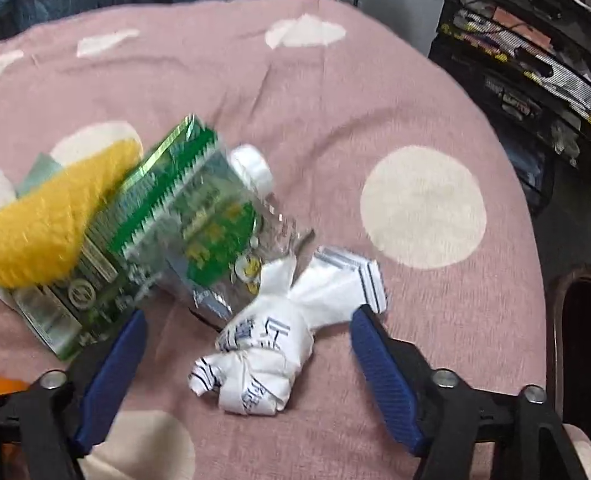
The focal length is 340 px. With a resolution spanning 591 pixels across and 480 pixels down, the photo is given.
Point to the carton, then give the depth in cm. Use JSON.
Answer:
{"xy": [87, 288], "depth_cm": 12.1}

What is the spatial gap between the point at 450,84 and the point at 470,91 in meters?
0.319

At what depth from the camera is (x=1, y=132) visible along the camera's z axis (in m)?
0.193

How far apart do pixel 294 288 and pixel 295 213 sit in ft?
0.143

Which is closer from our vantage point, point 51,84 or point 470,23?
point 51,84

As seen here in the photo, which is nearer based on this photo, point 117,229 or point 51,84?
point 117,229

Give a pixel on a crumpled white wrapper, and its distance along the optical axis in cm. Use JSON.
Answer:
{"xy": [270, 349], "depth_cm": 11.7}

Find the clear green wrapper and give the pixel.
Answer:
[208, 221]

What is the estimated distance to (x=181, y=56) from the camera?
220 millimetres

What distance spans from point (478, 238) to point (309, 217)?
0.282ft

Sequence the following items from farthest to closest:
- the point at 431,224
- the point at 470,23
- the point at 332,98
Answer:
the point at 470,23
the point at 332,98
the point at 431,224

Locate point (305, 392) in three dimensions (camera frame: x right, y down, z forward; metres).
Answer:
(0.005, 0.059, 0.122)

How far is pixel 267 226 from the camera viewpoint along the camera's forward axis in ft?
0.496

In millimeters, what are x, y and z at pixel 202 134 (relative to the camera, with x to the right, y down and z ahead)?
(-33, -38, 115)

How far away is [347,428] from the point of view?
0.107 meters

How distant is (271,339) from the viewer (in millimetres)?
119

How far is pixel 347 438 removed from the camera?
10.3 centimetres

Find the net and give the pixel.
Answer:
(53, 215)

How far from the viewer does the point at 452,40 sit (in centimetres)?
42.8

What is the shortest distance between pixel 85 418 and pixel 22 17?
179.9cm

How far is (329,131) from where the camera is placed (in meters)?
0.179
